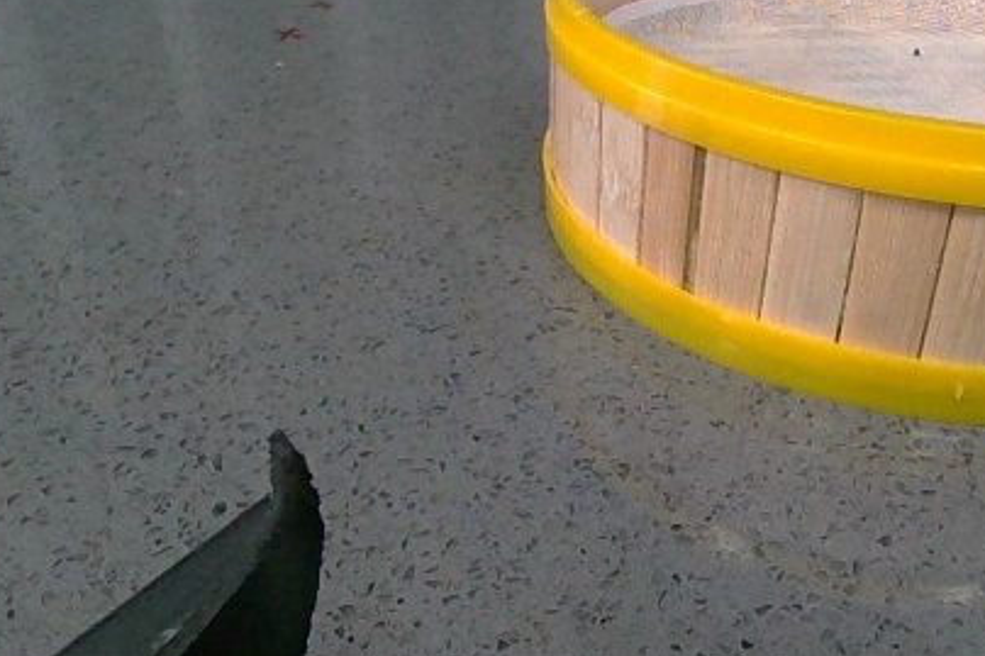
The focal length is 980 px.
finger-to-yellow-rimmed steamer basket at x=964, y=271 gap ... 11.6cm
